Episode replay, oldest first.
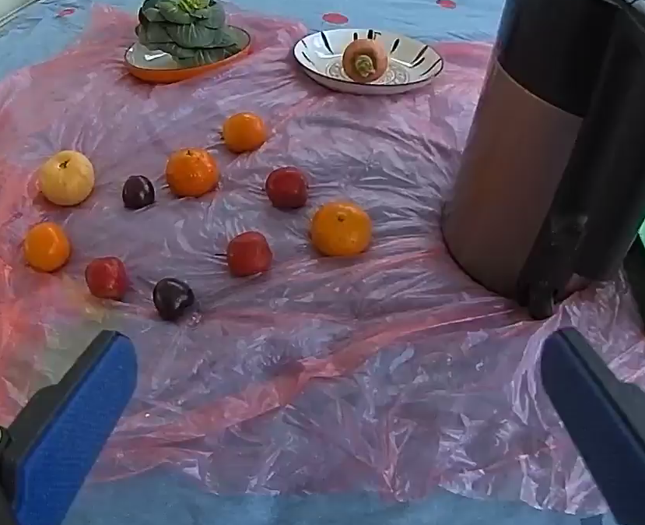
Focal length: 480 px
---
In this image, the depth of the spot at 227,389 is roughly 28.1 centimetres.
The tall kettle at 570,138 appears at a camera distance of 24.5 centimetres.
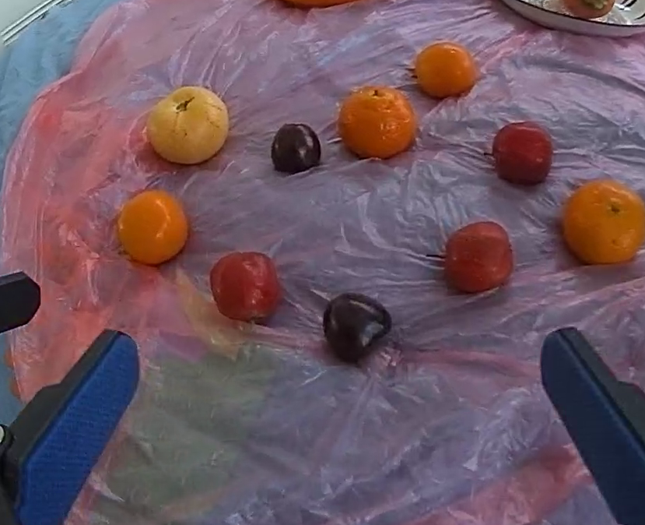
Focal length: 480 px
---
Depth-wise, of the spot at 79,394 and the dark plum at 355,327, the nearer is the spot at 79,394.
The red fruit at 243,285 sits 21.1 centimetres from the camera.
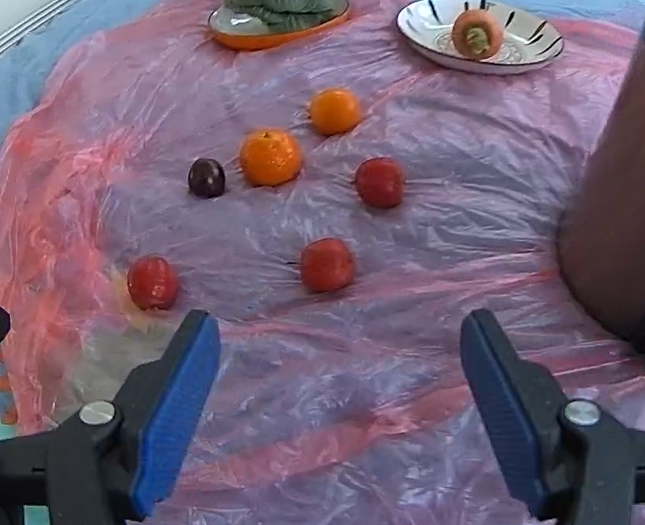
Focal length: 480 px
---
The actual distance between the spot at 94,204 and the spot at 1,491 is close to 31.7 centimetres.
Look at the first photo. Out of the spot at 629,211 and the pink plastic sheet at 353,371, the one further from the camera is the pink plastic sheet at 353,371.
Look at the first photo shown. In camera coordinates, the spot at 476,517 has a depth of 23.0 centimetres.
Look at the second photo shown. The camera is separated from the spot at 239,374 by 20.1 centimetres.
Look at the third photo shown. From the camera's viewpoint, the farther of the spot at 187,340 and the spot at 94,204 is the spot at 94,204.
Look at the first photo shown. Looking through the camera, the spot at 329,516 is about 23.4 centimetres away.
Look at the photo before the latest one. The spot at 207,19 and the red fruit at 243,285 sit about 31.4 centimetres from each other.
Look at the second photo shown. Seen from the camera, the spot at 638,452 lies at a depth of 6.4 centimetres.
